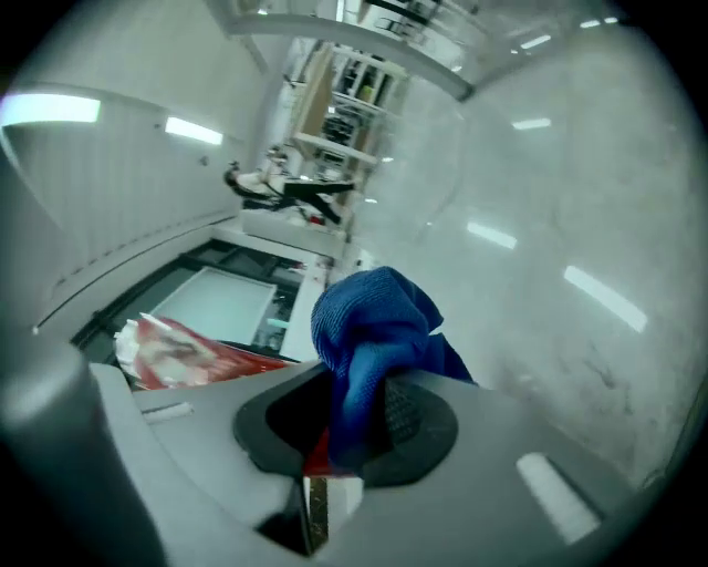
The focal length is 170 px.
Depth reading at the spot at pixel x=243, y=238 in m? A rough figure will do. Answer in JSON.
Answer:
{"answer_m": 2.8}
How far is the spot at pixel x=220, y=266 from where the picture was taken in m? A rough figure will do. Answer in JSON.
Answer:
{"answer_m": 2.1}
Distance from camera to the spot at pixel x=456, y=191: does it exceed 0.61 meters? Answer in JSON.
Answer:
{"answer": false}
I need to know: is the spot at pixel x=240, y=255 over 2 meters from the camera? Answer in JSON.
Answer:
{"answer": true}
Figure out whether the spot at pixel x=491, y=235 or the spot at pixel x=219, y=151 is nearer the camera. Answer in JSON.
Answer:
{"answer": "spot at pixel x=491, y=235"}
